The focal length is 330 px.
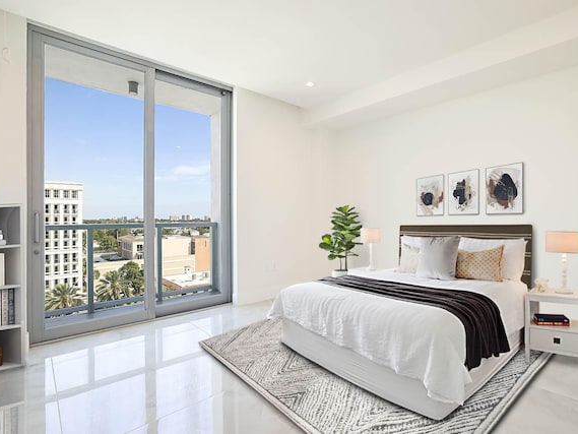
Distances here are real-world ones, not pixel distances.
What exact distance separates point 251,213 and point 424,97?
2.72 m

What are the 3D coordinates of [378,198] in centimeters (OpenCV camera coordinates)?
(135, -28, 500)

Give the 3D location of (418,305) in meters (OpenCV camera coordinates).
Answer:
(0.87, 0.60, 2.23)

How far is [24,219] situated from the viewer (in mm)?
2855

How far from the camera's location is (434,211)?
4313mm

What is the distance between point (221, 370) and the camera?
8.73ft

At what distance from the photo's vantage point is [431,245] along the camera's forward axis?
3.41 m

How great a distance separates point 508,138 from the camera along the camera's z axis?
3.67m

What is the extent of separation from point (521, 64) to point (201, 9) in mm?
3041

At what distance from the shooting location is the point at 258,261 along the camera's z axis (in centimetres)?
486

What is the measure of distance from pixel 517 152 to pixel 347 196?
244cm

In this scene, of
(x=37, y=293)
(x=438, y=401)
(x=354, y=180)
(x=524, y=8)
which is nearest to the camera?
(x=438, y=401)

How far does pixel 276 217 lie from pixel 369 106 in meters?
2.04

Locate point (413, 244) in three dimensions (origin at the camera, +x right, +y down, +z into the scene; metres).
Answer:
(1.47, 0.32, 3.89)

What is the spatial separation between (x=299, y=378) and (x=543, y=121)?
11.5 ft

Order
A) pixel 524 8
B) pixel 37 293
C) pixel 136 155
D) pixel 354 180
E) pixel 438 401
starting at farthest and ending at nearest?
1. pixel 354 180
2. pixel 136 155
3. pixel 37 293
4. pixel 524 8
5. pixel 438 401

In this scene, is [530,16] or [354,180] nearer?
[530,16]

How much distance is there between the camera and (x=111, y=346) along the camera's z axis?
10.5 ft

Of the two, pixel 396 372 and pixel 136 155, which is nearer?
pixel 396 372

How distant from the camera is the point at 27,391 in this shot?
2362 millimetres

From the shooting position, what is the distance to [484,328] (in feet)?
7.45

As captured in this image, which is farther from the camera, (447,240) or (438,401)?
(447,240)

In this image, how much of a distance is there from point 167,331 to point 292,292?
157cm
